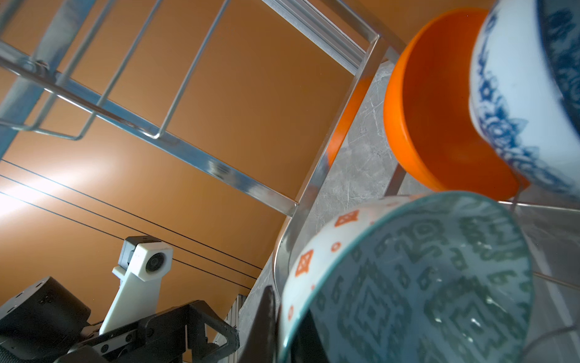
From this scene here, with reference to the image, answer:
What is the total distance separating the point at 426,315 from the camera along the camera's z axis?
0.122m

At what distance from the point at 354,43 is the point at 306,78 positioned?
138 mm

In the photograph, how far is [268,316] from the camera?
0.242 ft

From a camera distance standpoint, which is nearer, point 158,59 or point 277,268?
point 277,268

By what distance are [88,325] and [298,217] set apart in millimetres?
282

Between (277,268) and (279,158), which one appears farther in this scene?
(279,158)

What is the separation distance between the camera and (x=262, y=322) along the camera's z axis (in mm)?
71

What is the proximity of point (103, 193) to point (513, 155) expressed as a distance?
709 mm

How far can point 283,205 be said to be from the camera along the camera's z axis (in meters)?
0.161

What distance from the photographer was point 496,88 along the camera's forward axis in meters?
0.081

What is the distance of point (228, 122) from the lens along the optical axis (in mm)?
540

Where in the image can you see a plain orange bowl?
[436,110]

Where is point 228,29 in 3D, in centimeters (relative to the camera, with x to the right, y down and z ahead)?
(-14.9, -34.6, 49.4)

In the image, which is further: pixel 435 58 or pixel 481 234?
pixel 435 58

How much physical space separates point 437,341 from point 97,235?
72.1cm

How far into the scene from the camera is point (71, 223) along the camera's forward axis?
0.513 meters

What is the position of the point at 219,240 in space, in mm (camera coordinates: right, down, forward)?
(-208, 162, 607)

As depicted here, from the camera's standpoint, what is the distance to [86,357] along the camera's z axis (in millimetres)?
156
